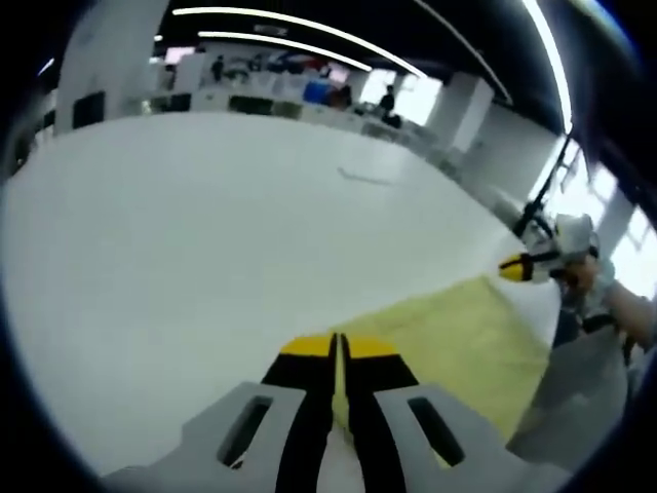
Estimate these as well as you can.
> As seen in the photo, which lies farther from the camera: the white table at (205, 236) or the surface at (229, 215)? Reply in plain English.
Seen from the camera, of the white table at (205, 236) and the surface at (229, 215) the further one is the surface at (229, 215).
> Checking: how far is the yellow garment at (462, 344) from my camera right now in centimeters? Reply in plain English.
The yellow garment at (462, 344) appears at a camera distance of 20.4 cm.
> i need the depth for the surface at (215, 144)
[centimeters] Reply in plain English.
The estimated depth of the surface at (215, 144) from the camera is 43.9 cm.
